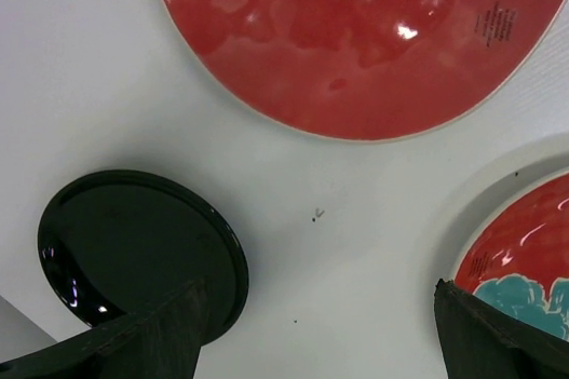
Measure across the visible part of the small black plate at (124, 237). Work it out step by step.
True span ≈ 14.6 cm
Opposite edges: (38, 236), (247, 268)
Apparent span = √((247 − 38)² + (268 − 236)²) = 211 px
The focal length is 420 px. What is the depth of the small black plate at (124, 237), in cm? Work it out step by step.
Distance = focal length × true span ÷ apparent span = 420 × 14.6 ÷ 211 = 29.1 cm
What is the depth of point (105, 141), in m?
0.275
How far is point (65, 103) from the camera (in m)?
0.264
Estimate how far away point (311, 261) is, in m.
0.312
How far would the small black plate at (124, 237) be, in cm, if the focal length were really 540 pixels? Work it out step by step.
Distance = focal length × true span ÷ apparent span = 540 × 14.6 ÷ 211 = 37.4 cm
